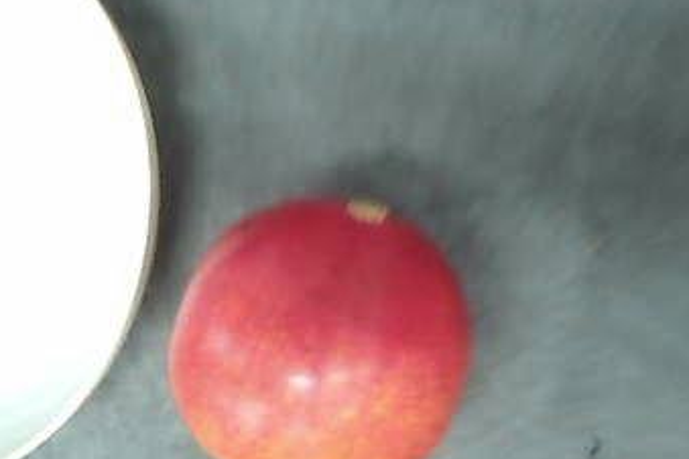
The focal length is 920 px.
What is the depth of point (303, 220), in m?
0.229
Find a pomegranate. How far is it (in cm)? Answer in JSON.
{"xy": [320, 354], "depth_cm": 21.1}
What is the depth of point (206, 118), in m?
0.305
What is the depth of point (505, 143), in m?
0.265
